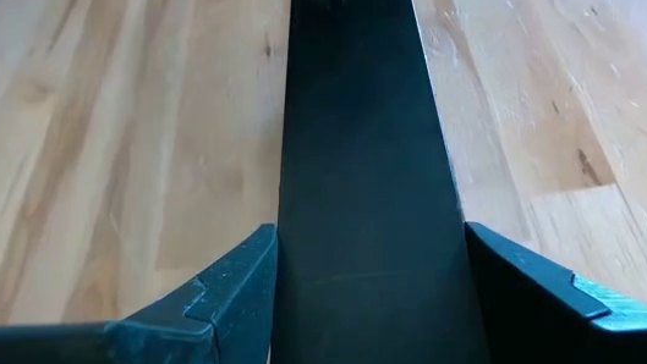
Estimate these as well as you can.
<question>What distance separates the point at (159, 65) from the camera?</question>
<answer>Around 26.1 centimetres.</answer>
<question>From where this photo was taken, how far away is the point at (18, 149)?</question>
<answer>Around 24.9 centimetres.</answer>
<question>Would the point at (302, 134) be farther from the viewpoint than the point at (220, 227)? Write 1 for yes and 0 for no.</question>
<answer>0</answer>
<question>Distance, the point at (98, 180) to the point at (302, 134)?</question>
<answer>Around 15.8 centimetres.</answer>
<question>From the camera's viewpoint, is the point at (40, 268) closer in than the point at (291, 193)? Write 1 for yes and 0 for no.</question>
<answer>0</answer>
